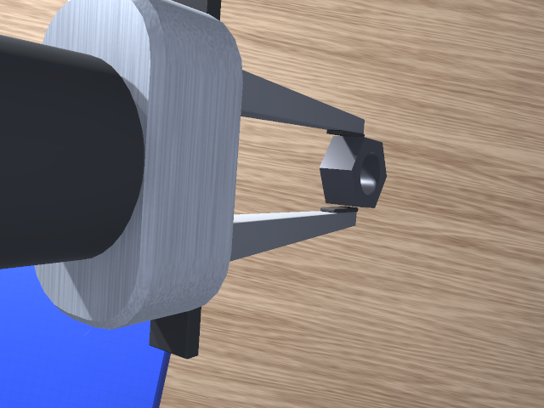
farther one between the nut at (348,170) and pixel (250,93) = The nut at (348,170).
pixel (161,22) range from camera = 0.14 m.
closer: pixel (330,76) or pixel (219,93) = Pixel (219,93).
range to pixel (400,70) = 1.21 m.
sensor-to-pixel (328,49) distance = 1.21 m.
